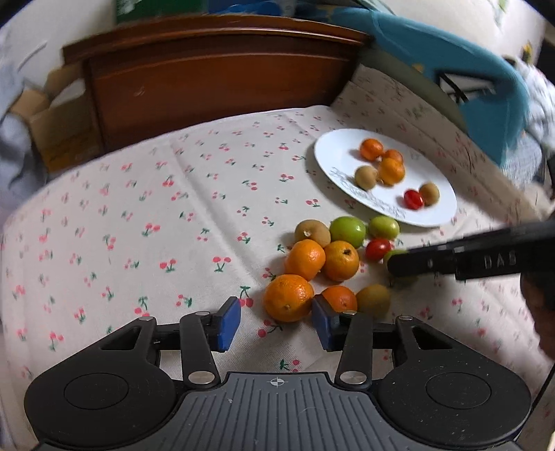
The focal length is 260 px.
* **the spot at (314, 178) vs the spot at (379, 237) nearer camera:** the spot at (379, 237)
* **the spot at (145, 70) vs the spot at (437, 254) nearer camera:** the spot at (437, 254)
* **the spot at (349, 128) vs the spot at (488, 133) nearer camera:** the spot at (488, 133)
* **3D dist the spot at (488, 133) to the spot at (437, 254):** 273 mm
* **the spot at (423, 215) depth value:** 264 mm
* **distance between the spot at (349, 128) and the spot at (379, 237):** 254 mm
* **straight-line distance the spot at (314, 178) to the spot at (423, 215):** 135 mm
